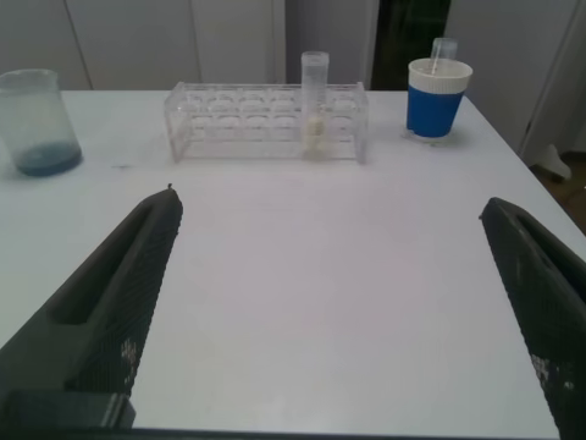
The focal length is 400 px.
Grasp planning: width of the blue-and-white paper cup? 0.066 m
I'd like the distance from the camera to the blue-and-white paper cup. 0.481 m
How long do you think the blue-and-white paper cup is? 0.098 m
